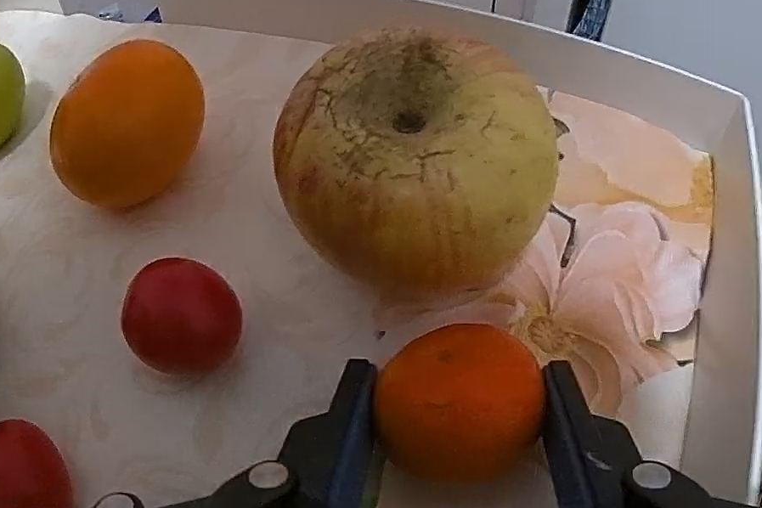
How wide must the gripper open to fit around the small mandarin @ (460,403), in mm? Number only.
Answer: 34
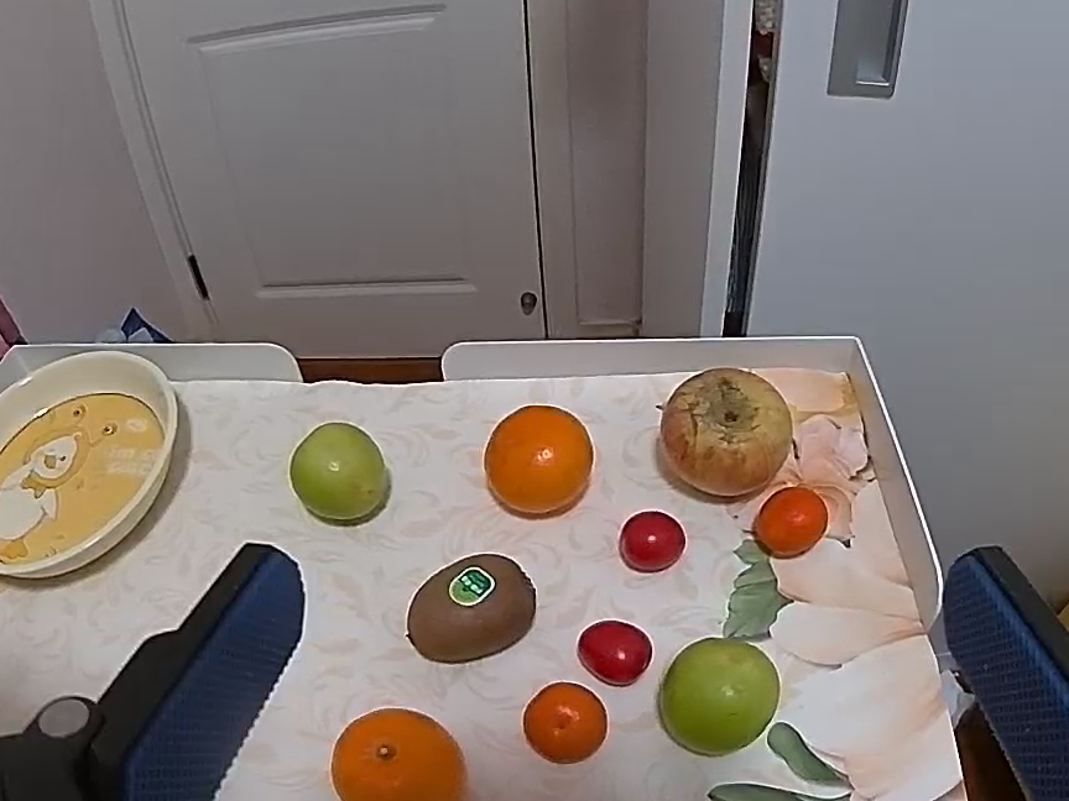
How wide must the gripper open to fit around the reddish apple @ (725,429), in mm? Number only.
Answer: 72
